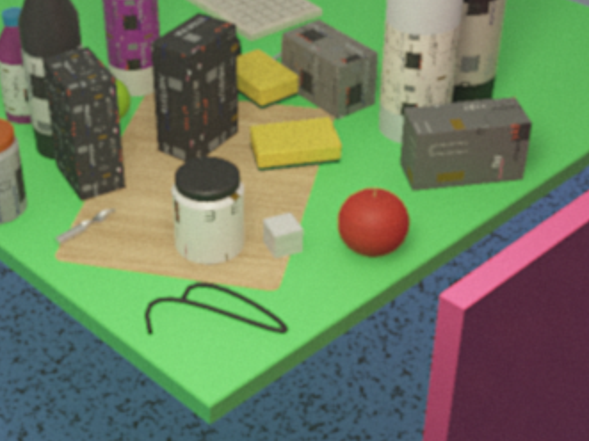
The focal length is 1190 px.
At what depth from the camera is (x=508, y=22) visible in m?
1.809

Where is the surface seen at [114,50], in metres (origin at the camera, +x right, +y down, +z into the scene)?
(-0.243, -0.232, 1.605)

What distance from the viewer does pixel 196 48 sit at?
1422 millimetres

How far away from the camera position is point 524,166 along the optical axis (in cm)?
147.3

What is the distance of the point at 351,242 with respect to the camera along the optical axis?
1.332 meters

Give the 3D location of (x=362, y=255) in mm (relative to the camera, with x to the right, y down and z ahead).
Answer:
(74, 39, 1344)

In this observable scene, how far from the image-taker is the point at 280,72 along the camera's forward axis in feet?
5.342

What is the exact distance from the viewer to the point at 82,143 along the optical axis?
1393 mm

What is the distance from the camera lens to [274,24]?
70.13 inches

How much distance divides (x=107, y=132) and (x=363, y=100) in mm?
375

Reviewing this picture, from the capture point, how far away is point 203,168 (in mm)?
1320

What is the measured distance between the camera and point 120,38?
1.588m

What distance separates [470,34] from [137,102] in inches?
17.54

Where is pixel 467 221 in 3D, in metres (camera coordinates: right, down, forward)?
(0.197, 0.001, 1.419)
